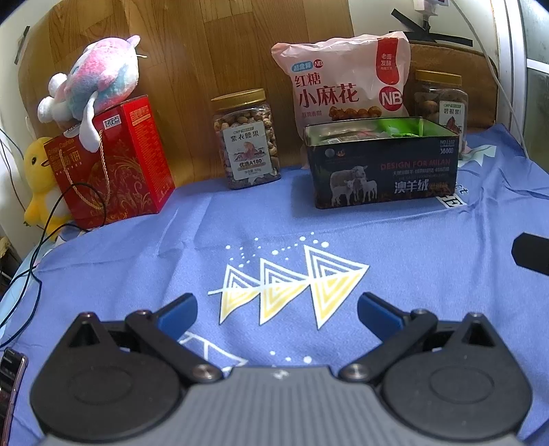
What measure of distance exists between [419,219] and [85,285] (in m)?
0.414

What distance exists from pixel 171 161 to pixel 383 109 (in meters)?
0.397

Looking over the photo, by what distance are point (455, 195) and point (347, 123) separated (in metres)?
0.194

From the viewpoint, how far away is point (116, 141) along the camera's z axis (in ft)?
1.008

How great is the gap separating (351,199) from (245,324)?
7.59 inches

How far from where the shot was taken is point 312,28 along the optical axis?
0.331 meters

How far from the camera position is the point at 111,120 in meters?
0.287

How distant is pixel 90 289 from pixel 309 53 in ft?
1.488

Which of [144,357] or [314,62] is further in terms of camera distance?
[314,62]

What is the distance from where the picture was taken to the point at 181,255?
26.7 cm

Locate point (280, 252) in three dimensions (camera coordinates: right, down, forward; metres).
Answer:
(-0.001, 0.017, 0.252)

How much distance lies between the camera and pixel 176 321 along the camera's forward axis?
0.106m

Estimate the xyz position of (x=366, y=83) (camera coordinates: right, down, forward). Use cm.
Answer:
(13.3, -23.6, 33.0)

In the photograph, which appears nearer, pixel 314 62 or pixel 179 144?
pixel 314 62

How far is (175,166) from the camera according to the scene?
462 mm

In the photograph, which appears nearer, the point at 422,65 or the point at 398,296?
the point at 398,296

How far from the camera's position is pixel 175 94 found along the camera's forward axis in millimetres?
387

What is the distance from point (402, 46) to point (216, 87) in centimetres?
33.3

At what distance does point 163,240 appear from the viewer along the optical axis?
0.302m

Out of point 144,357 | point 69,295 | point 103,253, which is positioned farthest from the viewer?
point 103,253

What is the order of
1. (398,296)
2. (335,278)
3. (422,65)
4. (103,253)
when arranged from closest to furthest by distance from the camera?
(398,296)
(335,278)
(103,253)
(422,65)

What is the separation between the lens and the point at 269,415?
42mm

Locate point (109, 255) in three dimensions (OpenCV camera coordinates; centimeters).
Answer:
(-23.8, 2.8, 29.6)
